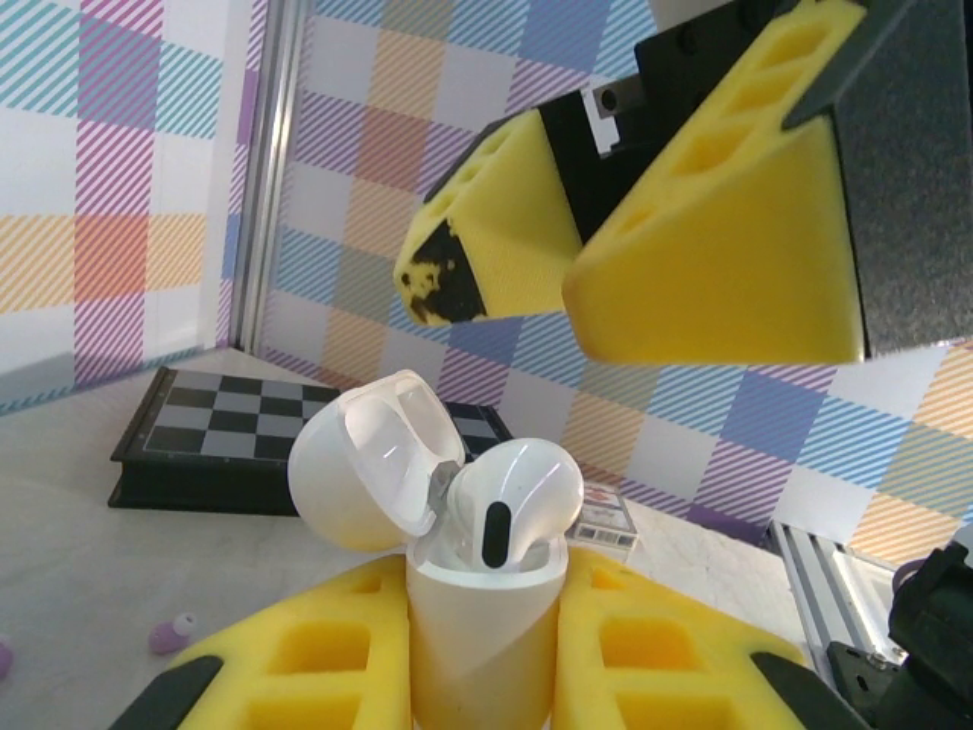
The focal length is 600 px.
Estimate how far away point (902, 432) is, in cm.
64.2
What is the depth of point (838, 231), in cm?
7.2
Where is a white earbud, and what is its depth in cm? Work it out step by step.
Location: (519, 495)
Opposite edges: (462, 541), (569, 456)
Apparent size = √((569 − 462)² + (541 − 456)²) = 137 px
Physical size ≈ 1.9 cm
Distance = focal length × physical size / apparent size = 600 × 1.9 / 137 = 8.3 cm
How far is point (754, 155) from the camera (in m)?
0.073
